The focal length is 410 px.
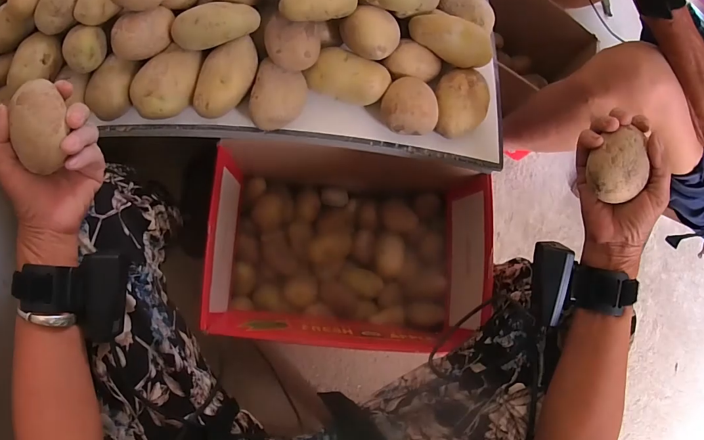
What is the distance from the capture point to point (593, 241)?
297 mm

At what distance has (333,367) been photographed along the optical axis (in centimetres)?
72.0

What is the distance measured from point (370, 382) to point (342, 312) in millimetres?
196

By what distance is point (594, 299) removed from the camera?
28.9cm

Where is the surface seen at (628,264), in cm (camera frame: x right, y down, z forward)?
(23.0, 2.4, 27.7)

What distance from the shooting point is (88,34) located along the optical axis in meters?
0.307

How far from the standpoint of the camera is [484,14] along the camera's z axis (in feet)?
1.325

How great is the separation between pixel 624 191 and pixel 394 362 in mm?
574

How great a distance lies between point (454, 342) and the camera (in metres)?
0.468

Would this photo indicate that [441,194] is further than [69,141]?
Yes

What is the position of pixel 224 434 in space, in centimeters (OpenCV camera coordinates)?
(-12.1, 20.3, 33.4)

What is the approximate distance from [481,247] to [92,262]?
1.606ft

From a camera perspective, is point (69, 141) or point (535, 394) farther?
point (535, 394)

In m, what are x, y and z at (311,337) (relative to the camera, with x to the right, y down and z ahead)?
(-0.051, 0.150, 0.502)

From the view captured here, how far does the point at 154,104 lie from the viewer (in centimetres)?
33.4

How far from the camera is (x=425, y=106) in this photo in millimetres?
366

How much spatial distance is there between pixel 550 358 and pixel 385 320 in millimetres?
330

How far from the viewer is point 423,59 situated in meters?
0.379

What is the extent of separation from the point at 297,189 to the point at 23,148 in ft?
1.660

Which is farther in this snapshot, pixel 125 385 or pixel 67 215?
pixel 125 385

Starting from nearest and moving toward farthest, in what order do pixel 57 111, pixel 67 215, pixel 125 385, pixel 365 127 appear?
1. pixel 57 111
2. pixel 67 215
3. pixel 125 385
4. pixel 365 127

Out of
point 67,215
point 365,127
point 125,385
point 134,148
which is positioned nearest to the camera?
point 67,215

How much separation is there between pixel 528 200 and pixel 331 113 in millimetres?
627
